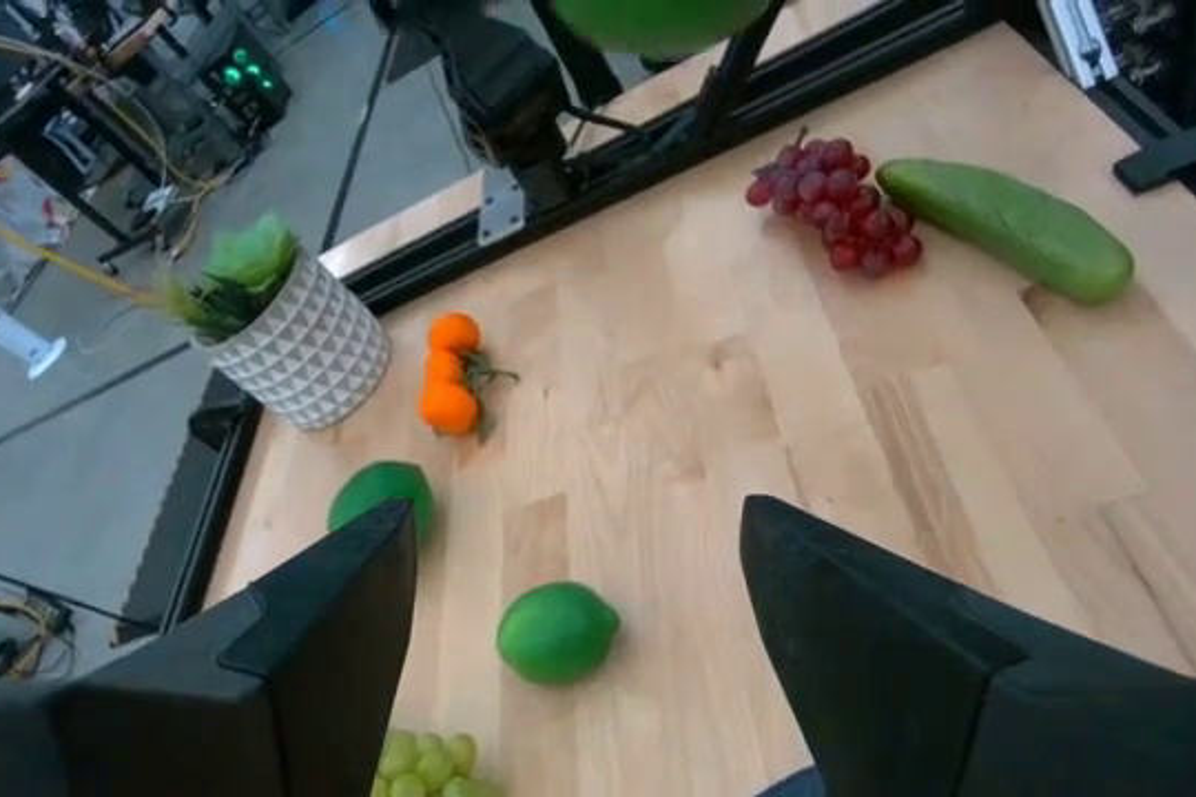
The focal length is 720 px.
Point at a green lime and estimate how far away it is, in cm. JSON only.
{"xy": [557, 629], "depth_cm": 37.4}
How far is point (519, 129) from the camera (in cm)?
59.6
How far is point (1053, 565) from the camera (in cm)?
30.9
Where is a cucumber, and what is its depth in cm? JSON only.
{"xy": [1030, 229], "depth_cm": 37.4}
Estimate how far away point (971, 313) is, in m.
0.399
